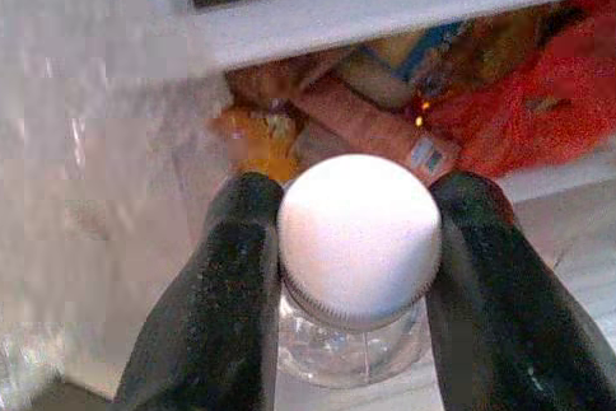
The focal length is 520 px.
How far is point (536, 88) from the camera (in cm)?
39.1
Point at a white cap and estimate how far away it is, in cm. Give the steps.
Location: (358, 220)
Edges: (355, 154), (364, 329)
Apparent size = sqrt((364 - 355)^2 + (329 - 154)^2) = 175 px
Actual size: about 3.1 cm
Distance = focal length * actual size / apparent size = 520 * 3.1 / 175 = 9.2 cm
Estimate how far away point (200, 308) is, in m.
0.063
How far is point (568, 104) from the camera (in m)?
0.387
